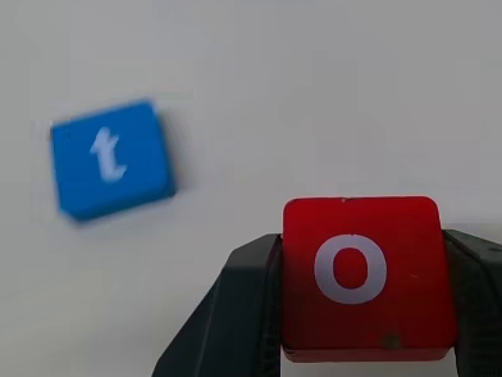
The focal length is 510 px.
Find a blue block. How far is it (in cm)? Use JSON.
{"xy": [109, 157], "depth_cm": 14.5}
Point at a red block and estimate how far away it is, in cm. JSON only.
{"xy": [365, 285], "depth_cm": 8.9}
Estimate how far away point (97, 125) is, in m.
0.15
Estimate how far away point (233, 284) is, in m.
0.07
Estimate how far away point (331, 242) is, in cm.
9.3
